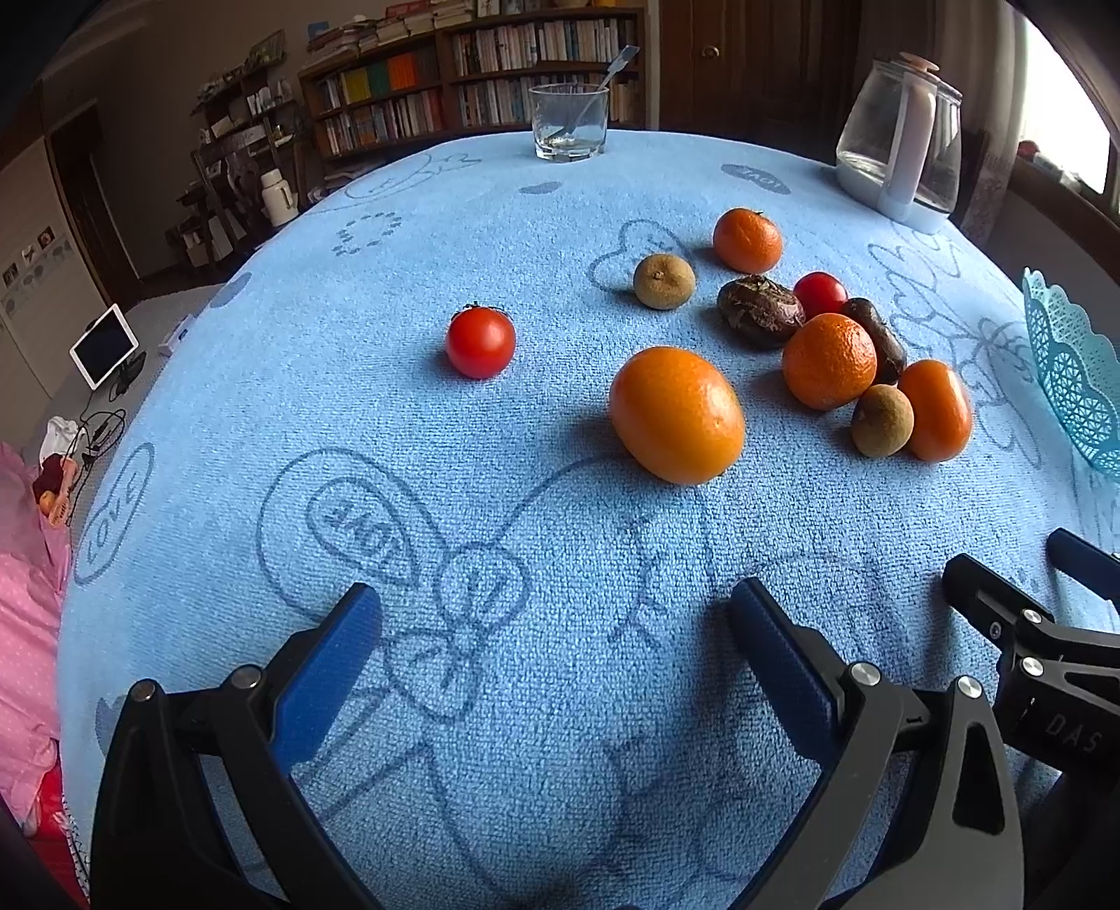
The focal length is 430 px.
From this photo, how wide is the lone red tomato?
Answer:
About 26 mm.
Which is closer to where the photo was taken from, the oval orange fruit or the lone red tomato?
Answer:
I'd say the oval orange fruit.
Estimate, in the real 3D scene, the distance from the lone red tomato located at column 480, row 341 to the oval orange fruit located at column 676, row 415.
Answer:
Looks like 76 mm.
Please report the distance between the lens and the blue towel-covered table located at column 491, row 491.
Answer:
The blue towel-covered table sits about 132 mm away.
